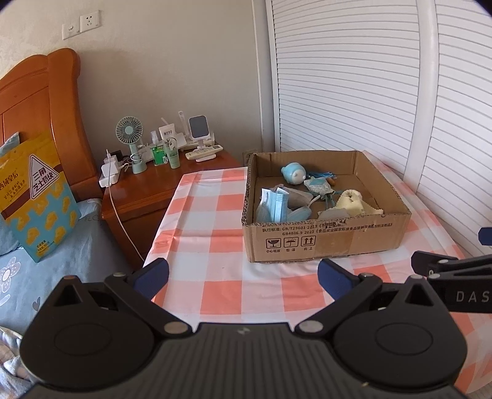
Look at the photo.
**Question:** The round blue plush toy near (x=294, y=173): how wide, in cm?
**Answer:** 4.6 cm or so.

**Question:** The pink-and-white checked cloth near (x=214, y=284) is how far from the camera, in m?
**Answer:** The depth is 0.320 m.

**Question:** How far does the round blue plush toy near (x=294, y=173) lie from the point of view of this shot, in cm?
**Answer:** The camera is 45.9 cm from the round blue plush toy near (x=294, y=173).

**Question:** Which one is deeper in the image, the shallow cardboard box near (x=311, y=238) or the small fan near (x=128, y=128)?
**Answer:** The more distant is the small fan.

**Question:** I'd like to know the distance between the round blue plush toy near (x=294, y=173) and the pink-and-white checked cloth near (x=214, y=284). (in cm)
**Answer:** 27.1 cm

